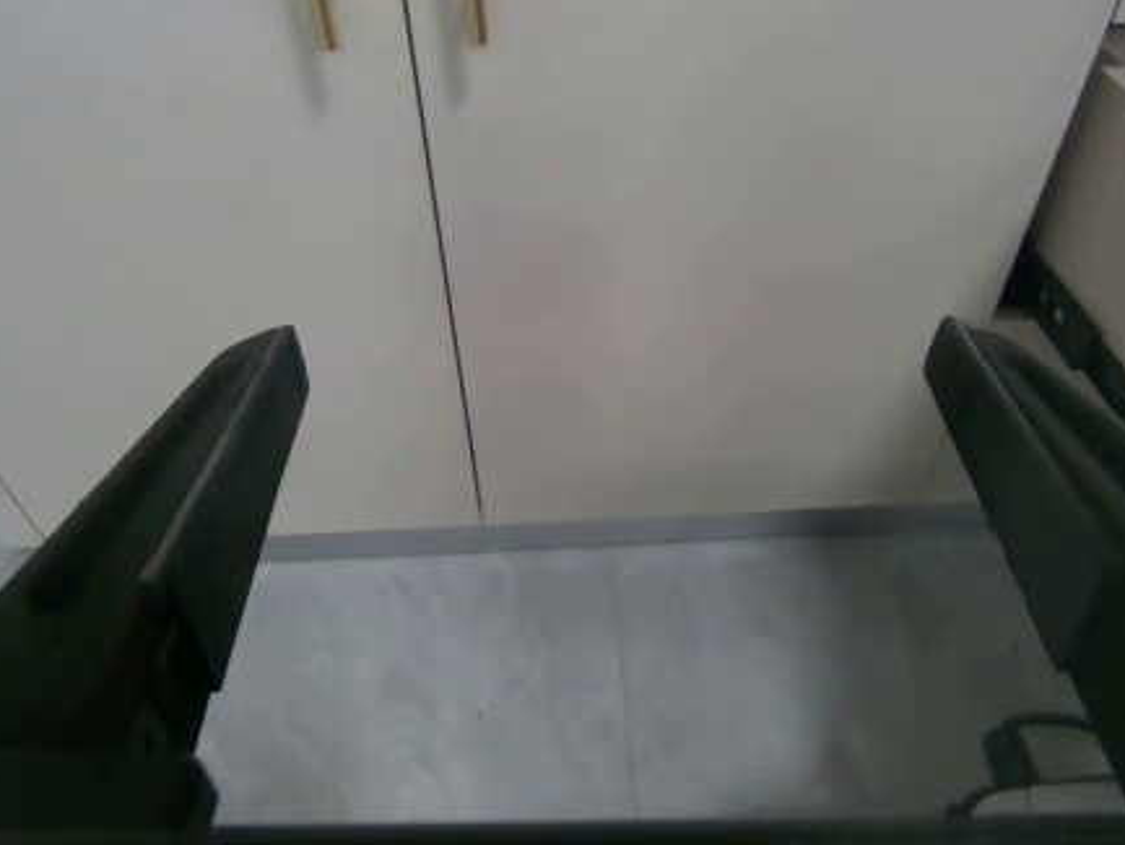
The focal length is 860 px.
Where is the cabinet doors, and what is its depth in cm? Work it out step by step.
Pixel: (718, 196)
Edge pixels: (445, 215), (1027, 215)
Span in pixels = 1027 - 445 = 582 px
Physical span ~ 39.8 cm
Depth = focal length * physical span / span in pixels = 860 * 39.8 / 582 = 58.8 cm
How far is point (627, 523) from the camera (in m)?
0.846
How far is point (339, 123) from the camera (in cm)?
50.4
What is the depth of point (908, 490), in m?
0.786
